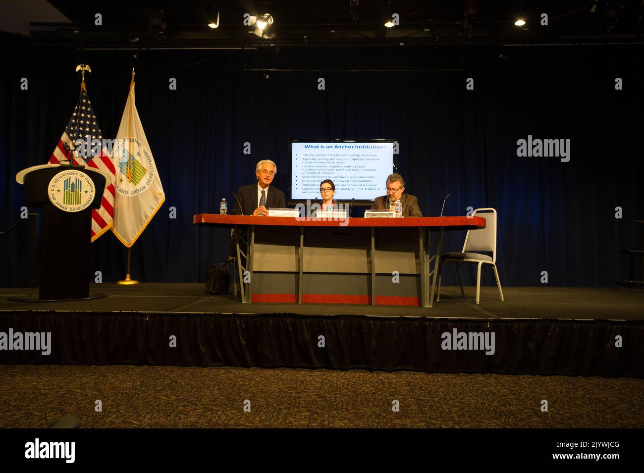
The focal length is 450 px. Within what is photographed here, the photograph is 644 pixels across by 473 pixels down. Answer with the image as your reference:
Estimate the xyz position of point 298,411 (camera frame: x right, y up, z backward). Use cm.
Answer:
(-11, -80, -205)

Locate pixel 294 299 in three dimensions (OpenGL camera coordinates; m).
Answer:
(-0.23, -0.51, -3.60)

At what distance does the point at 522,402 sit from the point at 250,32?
238 inches

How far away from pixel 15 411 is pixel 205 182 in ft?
16.4

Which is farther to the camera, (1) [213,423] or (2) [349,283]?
(2) [349,283]

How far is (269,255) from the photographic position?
11.8 ft

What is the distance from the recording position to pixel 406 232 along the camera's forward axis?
3541 millimetres

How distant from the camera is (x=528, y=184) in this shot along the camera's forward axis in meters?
6.63

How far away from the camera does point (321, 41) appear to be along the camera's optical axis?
6141 mm

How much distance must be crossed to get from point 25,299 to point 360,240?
2723mm

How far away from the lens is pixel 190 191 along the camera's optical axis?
22.1ft

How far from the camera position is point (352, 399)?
2.23 meters

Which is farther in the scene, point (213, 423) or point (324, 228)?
point (324, 228)

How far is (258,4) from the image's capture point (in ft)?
19.9

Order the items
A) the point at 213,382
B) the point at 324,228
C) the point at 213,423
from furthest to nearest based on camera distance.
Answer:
the point at 324,228 > the point at 213,382 > the point at 213,423

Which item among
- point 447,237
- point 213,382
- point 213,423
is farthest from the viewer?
point 447,237

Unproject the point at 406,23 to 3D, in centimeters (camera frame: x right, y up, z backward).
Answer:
(120, 300, -628)

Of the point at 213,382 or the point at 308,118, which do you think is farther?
the point at 308,118

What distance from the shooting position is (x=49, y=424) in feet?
6.18

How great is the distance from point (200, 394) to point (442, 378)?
1.42 meters

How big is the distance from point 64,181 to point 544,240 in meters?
6.13

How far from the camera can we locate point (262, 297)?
142 inches

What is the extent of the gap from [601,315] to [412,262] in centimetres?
136
